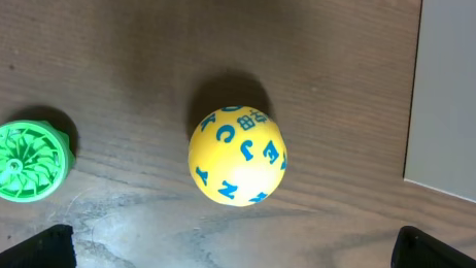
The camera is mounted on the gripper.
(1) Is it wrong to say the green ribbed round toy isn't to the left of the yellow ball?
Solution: yes
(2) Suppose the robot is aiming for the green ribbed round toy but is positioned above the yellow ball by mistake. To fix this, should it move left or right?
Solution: left
